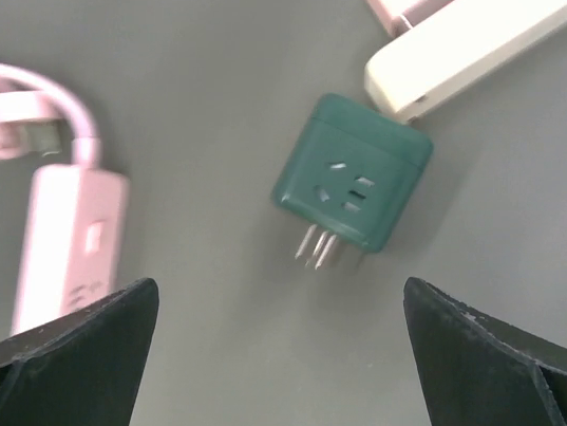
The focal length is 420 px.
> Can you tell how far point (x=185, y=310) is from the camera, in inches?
9.8 in.
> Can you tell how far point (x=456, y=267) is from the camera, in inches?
8.8 in.
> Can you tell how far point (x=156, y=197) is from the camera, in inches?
10.1 in.
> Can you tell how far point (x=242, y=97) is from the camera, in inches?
9.8 in.
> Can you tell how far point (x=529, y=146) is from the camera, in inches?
8.7 in.
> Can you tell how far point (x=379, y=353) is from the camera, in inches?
9.0 in.
